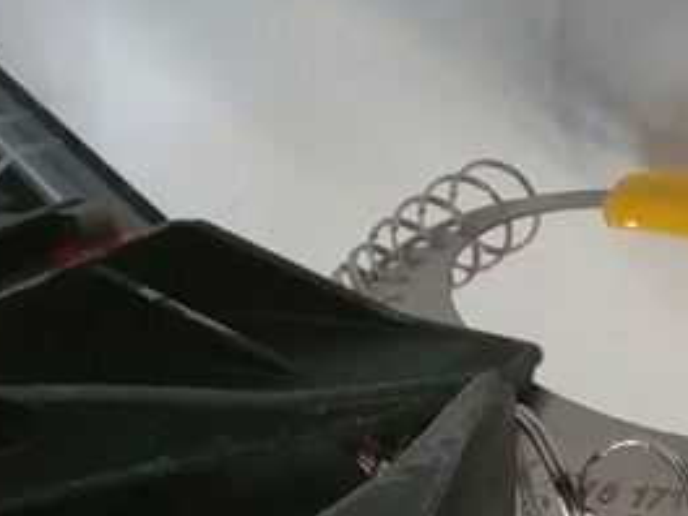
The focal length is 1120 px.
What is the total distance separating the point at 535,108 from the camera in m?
0.261

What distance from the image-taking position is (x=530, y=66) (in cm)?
25.7

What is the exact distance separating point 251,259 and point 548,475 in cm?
7.8

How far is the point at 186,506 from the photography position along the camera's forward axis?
0.192 metres

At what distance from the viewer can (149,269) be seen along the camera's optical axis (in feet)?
0.701

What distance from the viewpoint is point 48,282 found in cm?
20.2

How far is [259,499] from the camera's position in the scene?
0.628 feet

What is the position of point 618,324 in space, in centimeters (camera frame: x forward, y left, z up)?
(26.4, -6.6, -1.6)

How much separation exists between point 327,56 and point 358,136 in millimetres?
24

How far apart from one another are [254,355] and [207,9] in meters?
0.196

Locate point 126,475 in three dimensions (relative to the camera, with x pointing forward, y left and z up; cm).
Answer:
(17.7, 3.1, -3.2)

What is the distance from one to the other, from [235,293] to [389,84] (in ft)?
0.352

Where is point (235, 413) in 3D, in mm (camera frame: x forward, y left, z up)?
(177, 15, -23)

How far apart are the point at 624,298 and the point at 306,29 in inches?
4.88

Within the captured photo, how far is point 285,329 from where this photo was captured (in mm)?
207

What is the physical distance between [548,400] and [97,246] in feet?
0.304

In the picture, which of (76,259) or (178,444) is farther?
(76,259)

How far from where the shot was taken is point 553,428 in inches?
6.71

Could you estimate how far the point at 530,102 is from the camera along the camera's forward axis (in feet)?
0.858
